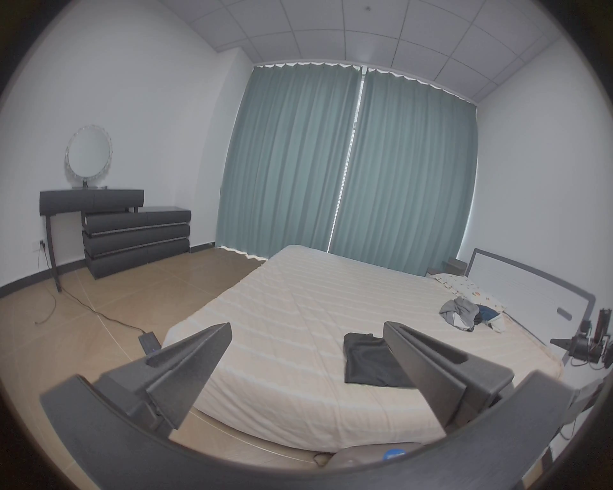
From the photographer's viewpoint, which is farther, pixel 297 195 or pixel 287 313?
pixel 297 195

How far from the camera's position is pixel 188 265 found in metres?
1.552

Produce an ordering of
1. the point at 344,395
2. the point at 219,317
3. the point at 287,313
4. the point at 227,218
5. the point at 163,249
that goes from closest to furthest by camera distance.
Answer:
the point at 344,395, the point at 219,317, the point at 287,313, the point at 163,249, the point at 227,218

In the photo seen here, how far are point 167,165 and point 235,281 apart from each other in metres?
1.630

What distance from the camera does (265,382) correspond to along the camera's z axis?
1.048 ft

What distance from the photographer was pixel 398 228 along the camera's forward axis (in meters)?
1.796

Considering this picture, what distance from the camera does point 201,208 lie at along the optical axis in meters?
1.897

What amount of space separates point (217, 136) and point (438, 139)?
2782 mm

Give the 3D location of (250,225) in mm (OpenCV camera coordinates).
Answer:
(-740, -257, 2162)

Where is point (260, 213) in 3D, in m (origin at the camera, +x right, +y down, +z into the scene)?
(-0.593, -0.407, 2.102)

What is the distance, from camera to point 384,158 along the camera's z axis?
167.6 centimetres

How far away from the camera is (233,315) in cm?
50.6

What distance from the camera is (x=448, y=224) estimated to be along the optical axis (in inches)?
64.95

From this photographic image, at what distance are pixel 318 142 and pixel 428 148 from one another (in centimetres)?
134.4

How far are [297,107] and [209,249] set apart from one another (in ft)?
7.448

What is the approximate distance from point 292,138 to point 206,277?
1.864 m

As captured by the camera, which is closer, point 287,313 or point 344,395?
point 344,395

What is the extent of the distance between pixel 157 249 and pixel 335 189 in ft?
6.874

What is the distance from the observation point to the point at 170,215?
1.508m

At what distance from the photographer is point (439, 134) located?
1.449 metres

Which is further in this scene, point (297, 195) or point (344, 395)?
point (297, 195)

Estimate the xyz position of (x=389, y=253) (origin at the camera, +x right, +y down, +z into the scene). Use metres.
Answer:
(1.011, 0.108, 1.867)

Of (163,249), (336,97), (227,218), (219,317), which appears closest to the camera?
(219,317)
